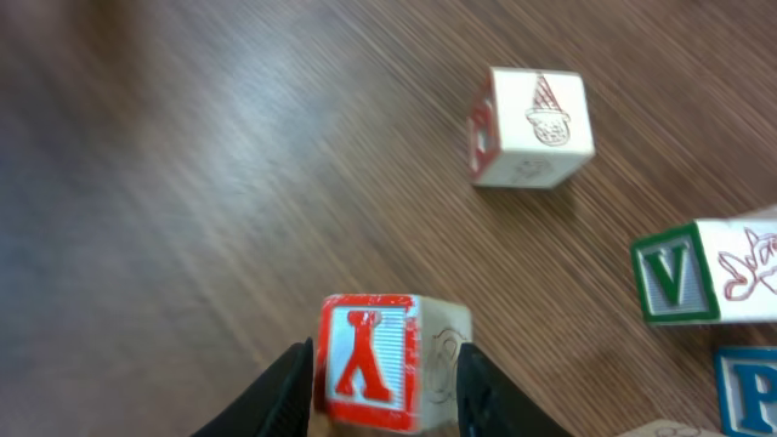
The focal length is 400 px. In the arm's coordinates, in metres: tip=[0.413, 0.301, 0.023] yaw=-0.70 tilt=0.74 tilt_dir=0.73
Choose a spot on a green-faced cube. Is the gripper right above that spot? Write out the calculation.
Green-faced cube: at (705, 265)
Spot straight below the gripper: (383, 362)
Gap right in the picture ≈ 0.094 m
Gap up in the picture ≈ 0.027 m
Picture right, in the arm's axes = (cos(yaw), sin(yaw)) = (cos(-0.70), sin(-0.70)) = (0.765, -0.644)
Picture up, in the arm's axes = (-sin(yaw), cos(yaw)) = (0.644, 0.765)
Move = gap right × picture right + gap up × picture up = 0.094 × (0.765, -0.644) + 0.027 × (0.644, 0.765) = (0.089, -0.040) m
New position = tip + move = (0.413, 0.301) + (0.089, -0.040) = (0.502, 0.261) m
Length of the move = √(0.089² + (-0.040)²) = 0.098 m
Lined up (within 0.02 m)? 0.098 ≥ 0.02, so no
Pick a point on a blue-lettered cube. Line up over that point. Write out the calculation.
Blue-lettered cube: at (746, 364)
Spot straight below the gripper: (383, 362)
Gap right in the picture ≈ 0.118 m
Gap up in the picture ≈ -0.001 m
Picture right, in the arm's axes = (cos(yaw), sin(yaw)) = (cos(-0.70), sin(-0.70)) = (0.765, -0.644)
Picture up, in the arm's axes = (-sin(yaw), cos(yaw)) = (0.644, 0.765)
Move = gap right × picture right + gap up × picture up = 0.118 × (0.765, -0.644) + (-0.001) × (0.644, 0.765) = (0.090, -0.077) m
New position = tip + move = (0.413, 0.301) + (0.090, -0.077) = (0.503, 0.224) m
Length of the move = √(0.090² + (-0.077)²) = 0.118 m
Lined up before the move (within 0.02 m)? 0.118 ≥ 0.02, so no
